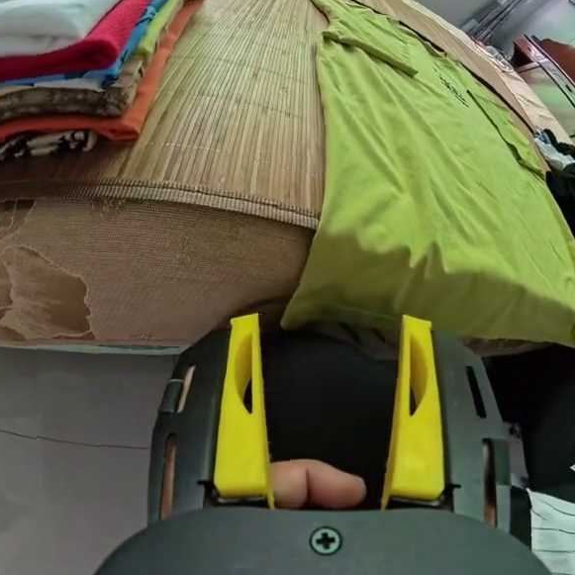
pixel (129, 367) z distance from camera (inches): 22.9
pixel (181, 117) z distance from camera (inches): 7.0
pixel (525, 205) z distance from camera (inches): 13.9
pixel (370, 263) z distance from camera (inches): 7.8
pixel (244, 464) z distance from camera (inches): 2.4
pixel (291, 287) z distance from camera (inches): 8.4
